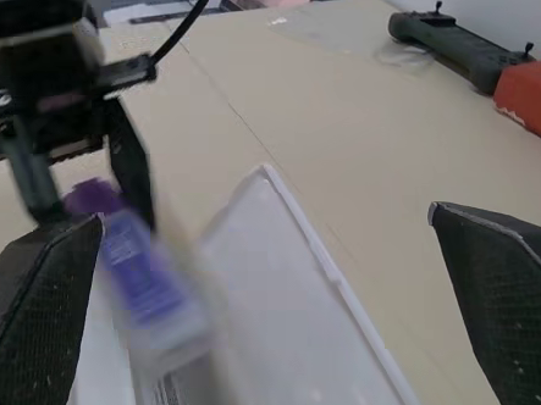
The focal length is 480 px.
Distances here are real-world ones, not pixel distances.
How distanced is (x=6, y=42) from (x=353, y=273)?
274mm

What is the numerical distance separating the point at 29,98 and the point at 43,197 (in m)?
0.045

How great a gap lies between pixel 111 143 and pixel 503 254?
204 mm

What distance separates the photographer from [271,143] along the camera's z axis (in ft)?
1.605

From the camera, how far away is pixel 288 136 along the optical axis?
19.79 inches

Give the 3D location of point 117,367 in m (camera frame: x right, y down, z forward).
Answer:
(-0.088, 0.095, 0.276)

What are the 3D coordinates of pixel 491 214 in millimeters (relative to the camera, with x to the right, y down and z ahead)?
(40, 2, 92)

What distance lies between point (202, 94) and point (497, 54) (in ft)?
1.228

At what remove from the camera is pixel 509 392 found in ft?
0.263

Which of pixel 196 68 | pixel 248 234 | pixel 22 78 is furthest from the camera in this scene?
pixel 196 68

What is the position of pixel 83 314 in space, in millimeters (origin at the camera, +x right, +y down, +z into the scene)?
(-35, 21, 88)

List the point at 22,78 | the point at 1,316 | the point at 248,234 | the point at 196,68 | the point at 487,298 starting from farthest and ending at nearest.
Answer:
the point at 196,68 → the point at 248,234 → the point at 22,78 → the point at 487,298 → the point at 1,316

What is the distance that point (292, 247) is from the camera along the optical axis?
263 millimetres

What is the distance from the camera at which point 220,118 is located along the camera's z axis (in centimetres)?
51.8

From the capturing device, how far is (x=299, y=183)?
0.443m

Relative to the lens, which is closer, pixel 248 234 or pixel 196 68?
pixel 248 234

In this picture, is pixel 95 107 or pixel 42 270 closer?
pixel 42 270

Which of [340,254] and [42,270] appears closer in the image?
[42,270]

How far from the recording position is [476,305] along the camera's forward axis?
0.293 feet

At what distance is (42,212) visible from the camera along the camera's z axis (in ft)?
0.678

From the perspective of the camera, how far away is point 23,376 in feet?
0.206

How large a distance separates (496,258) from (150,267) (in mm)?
184

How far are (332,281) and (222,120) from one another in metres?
0.321
